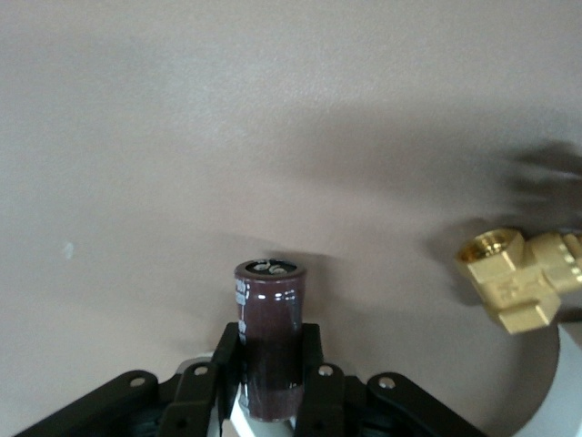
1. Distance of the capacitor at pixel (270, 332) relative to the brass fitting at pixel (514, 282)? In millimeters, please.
94 millimetres
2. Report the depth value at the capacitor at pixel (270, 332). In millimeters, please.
138 millimetres
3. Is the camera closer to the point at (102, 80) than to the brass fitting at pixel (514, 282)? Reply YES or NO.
NO
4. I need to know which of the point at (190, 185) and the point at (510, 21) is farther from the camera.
the point at (190, 185)
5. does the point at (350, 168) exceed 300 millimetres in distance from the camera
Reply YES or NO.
NO
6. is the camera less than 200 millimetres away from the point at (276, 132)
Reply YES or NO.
YES
